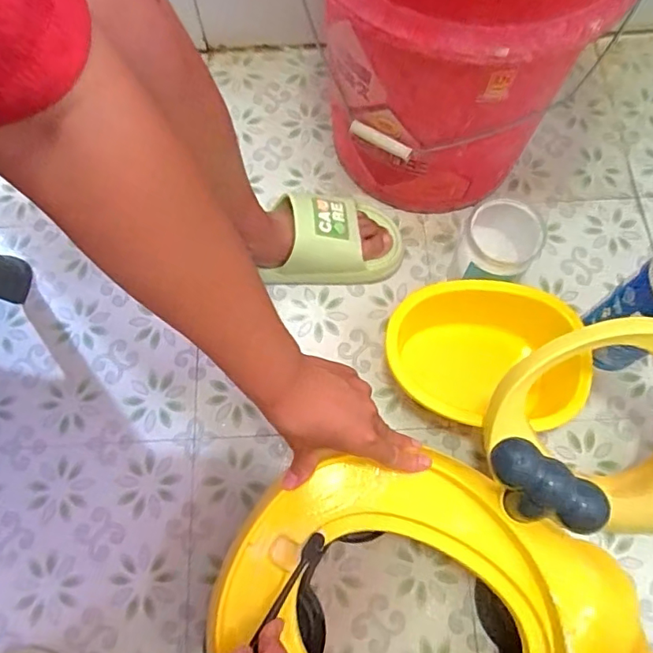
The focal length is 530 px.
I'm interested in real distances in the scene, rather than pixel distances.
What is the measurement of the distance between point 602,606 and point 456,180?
1.540 ft

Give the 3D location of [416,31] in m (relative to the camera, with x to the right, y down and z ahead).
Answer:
(0.075, -0.245, 0.438)

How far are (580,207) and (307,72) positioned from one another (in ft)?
1.49

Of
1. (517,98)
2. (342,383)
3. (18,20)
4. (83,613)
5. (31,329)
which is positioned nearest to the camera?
(18,20)

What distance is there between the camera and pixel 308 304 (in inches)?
26.63

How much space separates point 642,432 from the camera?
0.63m

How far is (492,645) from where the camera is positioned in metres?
0.54

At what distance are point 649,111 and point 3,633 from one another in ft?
3.47

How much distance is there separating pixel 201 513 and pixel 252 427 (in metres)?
0.11

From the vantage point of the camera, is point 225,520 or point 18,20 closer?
point 18,20

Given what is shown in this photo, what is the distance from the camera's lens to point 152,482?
23.71 inches

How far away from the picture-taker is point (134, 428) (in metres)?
0.63

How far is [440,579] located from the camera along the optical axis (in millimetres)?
562

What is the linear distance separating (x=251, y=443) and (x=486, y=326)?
31.5cm

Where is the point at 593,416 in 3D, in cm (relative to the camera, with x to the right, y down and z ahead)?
(31.5, 10.6, 62.2)

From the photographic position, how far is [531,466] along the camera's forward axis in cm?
38.9

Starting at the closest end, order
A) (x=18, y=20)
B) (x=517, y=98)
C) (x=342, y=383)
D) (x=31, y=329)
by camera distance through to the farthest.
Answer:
(x=18, y=20) → (x=342, y=383) → (x=517, y=98) → (x=31, y=329)

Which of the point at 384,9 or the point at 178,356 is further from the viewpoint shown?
the point at 178,356

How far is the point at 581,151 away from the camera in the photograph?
29.41 inches

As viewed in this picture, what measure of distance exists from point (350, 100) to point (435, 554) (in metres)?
0.51

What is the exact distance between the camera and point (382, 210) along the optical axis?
716 millimetres

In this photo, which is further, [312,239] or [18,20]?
[312,239]

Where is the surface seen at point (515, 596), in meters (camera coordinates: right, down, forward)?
(0.153, 0.218, 0.426)
